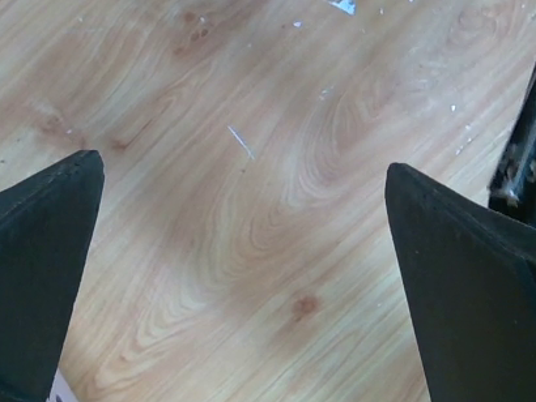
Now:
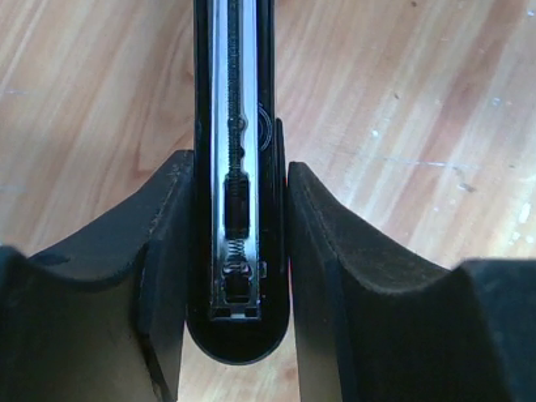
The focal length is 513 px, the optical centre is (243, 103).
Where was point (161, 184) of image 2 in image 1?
on the gripper
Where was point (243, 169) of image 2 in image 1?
out of view
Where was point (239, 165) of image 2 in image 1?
out of view
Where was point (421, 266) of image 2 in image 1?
on the gripper
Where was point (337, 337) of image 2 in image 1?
on the gripper
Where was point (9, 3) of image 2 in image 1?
out of view
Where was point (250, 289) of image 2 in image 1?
moved
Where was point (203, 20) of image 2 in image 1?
out of view
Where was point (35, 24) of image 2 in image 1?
out of view
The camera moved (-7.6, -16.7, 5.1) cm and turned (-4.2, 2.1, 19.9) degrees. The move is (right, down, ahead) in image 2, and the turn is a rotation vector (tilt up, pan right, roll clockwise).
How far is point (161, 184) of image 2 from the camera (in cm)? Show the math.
Match in image 1: it moves with the camera, so can't triangulate
Depth ≈ 11.6 cm
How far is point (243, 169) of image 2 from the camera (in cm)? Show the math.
Match in image 1: out of view, so can't triangulate
Depth ≈ 13.3 cm
